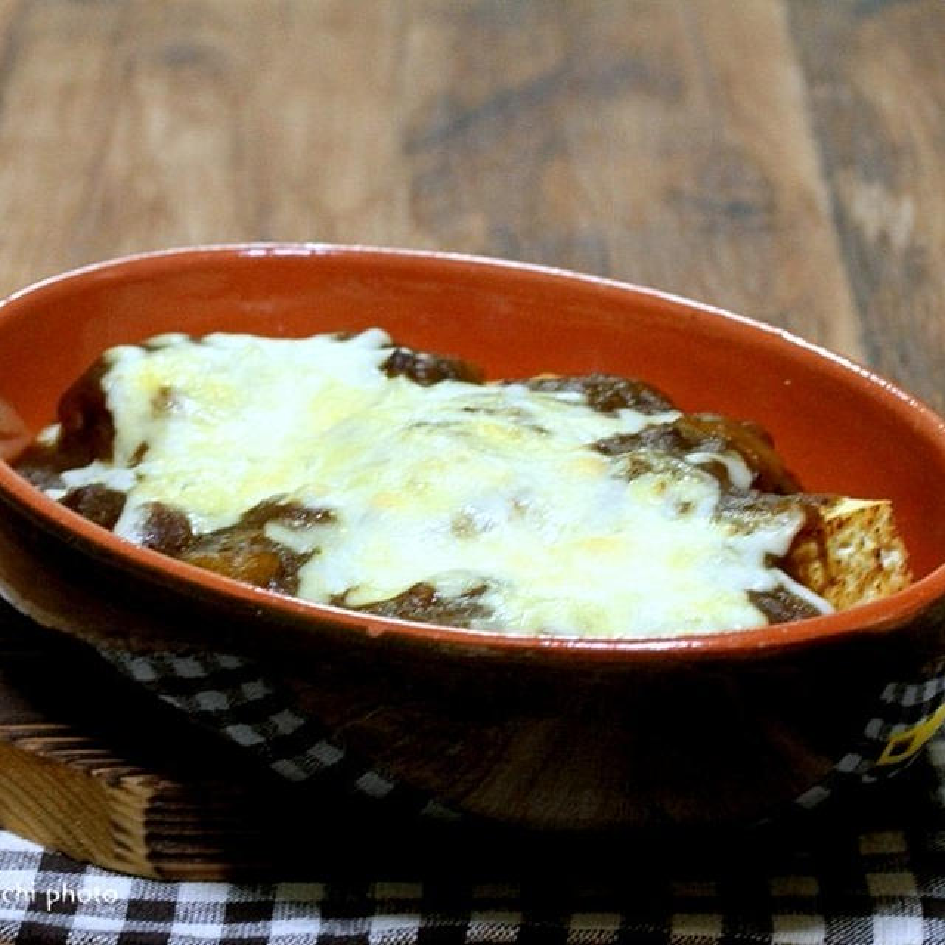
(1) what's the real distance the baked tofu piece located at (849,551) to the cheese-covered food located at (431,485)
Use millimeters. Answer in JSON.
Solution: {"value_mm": 75}
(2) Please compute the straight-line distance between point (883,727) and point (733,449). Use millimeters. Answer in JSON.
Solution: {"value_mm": 73}
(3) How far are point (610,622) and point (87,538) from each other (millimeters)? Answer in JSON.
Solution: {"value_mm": 88}
